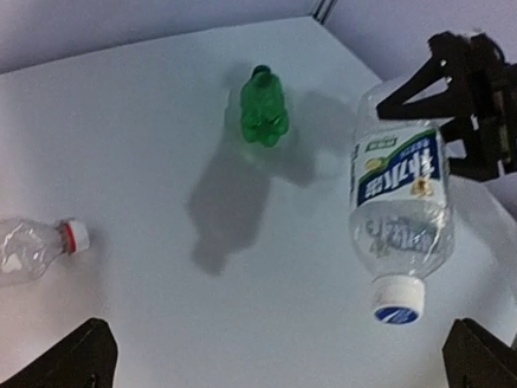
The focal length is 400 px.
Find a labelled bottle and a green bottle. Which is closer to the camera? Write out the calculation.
Labelled bottle: at (401, 208), depth ≈ 22.7 cm
Green bottle: at (262, 98), depth ≈ 51.8 cm
Depths: 22.7 < 51.8
Answer: labelled bottle
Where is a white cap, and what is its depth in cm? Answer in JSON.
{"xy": [398, 293], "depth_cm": 19.9}
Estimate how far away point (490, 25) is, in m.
0.637
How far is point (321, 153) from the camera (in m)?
0.571
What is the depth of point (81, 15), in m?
0.490
